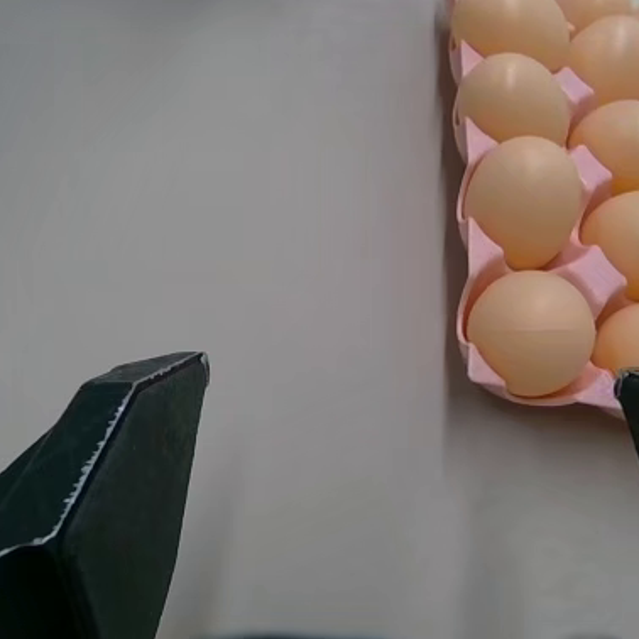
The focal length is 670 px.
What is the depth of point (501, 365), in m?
0.20
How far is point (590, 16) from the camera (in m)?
0.30
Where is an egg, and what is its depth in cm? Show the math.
Position in the image: (531, 320)
Endpoints: (495, 280), (574, 380)
Size in the image = √((574 - 495)² + (380 - 280)²) = 127 px
True size ≈ 3.8 cm
Distance = focal length · true size / size in the image = 670 · 3.8 / 127 = 20.0 cm
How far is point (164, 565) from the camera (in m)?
0.08
